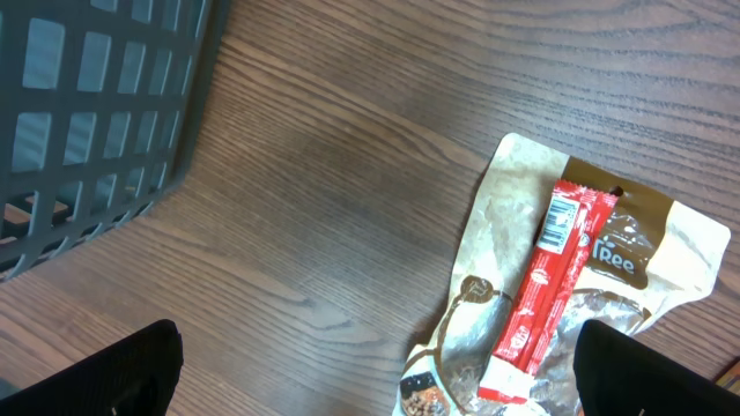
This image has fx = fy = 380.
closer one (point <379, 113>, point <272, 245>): point <379, 113>
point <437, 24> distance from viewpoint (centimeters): 24
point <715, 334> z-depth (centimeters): 25
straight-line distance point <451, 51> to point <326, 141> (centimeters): 11
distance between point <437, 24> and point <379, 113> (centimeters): 7
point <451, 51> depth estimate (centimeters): 25
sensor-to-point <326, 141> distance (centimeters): 28
